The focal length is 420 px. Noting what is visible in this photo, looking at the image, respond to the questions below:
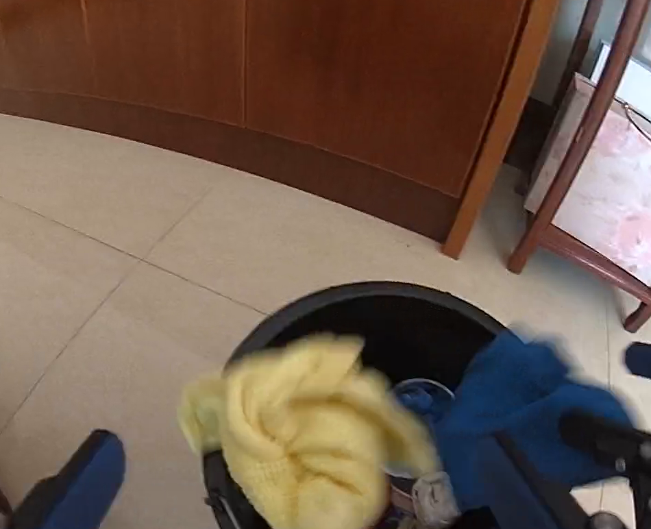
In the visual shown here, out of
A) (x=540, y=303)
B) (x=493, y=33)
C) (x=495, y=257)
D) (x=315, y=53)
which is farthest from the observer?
(x=495, y=257)

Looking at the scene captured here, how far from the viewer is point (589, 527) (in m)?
0.060

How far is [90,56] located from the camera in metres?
0.702

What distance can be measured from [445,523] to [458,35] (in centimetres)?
54.5

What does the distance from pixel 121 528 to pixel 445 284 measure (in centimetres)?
57.5

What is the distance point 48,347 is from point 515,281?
755mm

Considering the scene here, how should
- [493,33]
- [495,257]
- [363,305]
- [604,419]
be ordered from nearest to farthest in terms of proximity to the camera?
[604,419] → [363,305] → [493,33] → [495,257]

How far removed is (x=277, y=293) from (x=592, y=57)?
0.745m

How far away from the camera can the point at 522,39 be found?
42.7cm

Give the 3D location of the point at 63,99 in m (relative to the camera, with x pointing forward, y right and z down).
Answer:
(0.823, -0.624, -0.427)

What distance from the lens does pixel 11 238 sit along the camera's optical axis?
62.0 centimetres

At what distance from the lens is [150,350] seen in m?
0.511

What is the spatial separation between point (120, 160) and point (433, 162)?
0.622 m

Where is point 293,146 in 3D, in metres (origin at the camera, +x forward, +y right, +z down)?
(0.703, -0.053, -0.205)

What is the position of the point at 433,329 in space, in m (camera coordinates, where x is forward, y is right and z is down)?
(0.326, 0.087, 0.051)

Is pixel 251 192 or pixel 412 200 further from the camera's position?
pixel 251 192

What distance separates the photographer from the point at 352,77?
0.570 metres

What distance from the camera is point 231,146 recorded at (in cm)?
75.4

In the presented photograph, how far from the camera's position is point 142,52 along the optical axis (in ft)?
2.163

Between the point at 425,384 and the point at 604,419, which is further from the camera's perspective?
the point at 425,384

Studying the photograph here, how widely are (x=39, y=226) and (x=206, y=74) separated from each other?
0.411 meters

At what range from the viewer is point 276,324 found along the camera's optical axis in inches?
10.85

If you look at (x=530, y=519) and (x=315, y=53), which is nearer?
(x=530, y=519)
